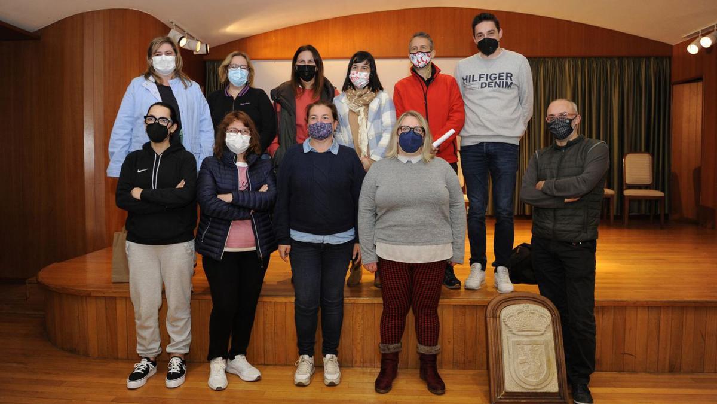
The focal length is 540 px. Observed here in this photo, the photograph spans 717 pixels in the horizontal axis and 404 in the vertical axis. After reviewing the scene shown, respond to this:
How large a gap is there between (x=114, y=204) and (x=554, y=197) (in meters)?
4.42

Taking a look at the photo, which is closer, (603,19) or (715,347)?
(715,347)

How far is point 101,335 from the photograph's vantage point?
130 inches

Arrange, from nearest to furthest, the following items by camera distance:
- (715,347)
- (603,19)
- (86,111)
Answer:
(715,347) → (86,111) → (603,19)

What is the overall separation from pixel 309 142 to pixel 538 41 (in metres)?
5.93

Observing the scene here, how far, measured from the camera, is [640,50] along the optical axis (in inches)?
302

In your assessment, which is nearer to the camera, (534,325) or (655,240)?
(534,325)

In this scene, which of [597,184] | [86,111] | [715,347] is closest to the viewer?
[597,184]

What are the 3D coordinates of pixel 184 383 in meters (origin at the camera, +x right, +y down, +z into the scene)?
(-0.93, 0.97, 2.92)

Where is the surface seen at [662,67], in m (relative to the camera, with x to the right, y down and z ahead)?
(4.30, -1.90, 7.72)

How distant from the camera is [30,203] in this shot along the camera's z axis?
5.59 m

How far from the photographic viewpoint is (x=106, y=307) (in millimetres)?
3291

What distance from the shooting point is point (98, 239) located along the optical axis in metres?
5.48

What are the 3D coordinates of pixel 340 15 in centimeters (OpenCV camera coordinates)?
(-25, -260, 762)

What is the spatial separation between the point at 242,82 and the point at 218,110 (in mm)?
230

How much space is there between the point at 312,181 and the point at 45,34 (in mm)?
4236

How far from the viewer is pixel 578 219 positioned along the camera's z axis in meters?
2.65

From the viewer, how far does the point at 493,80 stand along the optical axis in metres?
3.10

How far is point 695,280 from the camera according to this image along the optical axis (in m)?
3.68

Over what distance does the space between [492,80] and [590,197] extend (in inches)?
35.0

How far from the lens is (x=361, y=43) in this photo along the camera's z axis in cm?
763

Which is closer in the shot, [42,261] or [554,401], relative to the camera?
[554,401]

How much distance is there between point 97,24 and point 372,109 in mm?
3717
